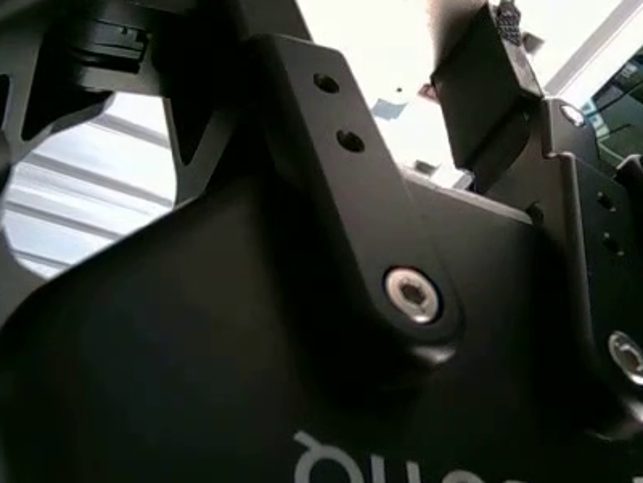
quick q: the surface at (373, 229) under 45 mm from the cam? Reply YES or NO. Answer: NO
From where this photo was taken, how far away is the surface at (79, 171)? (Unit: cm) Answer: 30.7 cm
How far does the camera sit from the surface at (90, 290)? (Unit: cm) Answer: 6.6 cm
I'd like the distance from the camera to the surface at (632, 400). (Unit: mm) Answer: 75 mm
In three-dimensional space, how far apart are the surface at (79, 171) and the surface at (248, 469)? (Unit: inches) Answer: 10.8 in
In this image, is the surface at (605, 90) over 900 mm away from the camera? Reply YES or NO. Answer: YES
